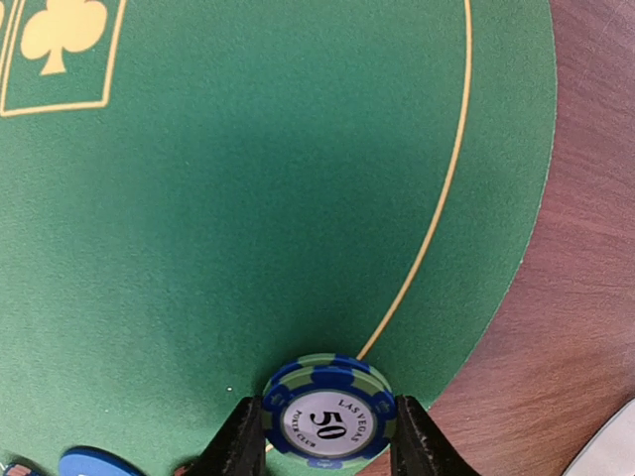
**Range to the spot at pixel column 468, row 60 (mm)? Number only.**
83

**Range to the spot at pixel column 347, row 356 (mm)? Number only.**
90

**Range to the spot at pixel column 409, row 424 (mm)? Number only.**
76

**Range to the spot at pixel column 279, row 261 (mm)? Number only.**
87

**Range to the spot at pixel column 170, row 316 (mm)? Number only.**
86

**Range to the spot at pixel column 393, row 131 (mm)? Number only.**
84

